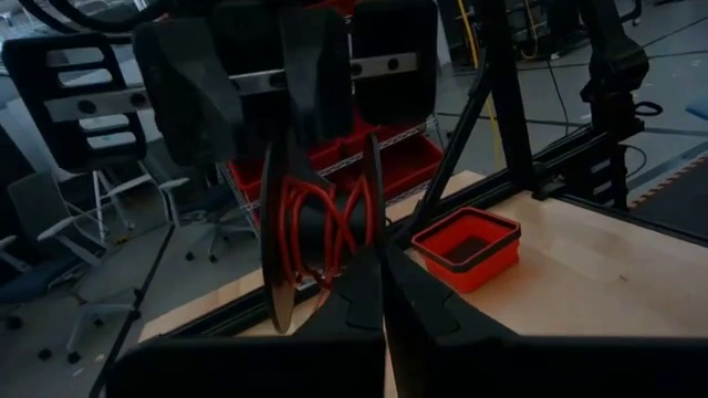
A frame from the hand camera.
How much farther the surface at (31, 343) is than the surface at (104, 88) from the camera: 2518 millimeters.
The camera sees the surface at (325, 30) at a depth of 159 millimeters.
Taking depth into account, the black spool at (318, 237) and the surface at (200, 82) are 75 millimeters apart.
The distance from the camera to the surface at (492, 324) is 62 millimeters.
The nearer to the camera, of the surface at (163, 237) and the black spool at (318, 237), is the black spool at (318, 237).
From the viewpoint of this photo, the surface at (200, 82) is 137 millimeters away.
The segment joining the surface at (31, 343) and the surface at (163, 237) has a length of 1453 millimeters.
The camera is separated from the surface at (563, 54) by 4430 millimeters.
